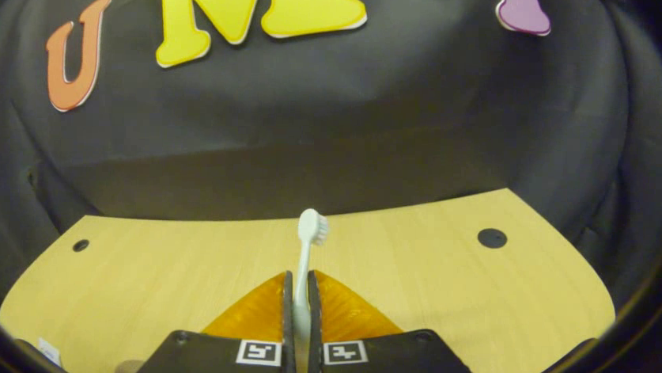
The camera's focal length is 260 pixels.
(1) Is the surface at x=427, y=28 farther from the camera than the surface at x=489, y=95, or is it the other way around?
Solution: The surface at x=489, y=95
(2) Say which is more distant from the camera: the surface at x=368, y=321 or the surface at x=209, y=173.
Solution: The surface at x=209, y=173
(3) What is the depth value of the surface at x=334, y=127? (in centimeters)
Solution: 37 centimetres
(4) What depth would a depth sensor at the camera report for the surface at x=304, y=88? (in centimeters)
Solution: 33 centimetres
(5) Range to the surface at x=122, y=299? (in centimeters)
Solution: 26 centimetres
(6) What's the length of the vector from the surface at x=427, y=28 to the surface at x=489, y=95? (in centimeters)
Solution: 16 centimetres
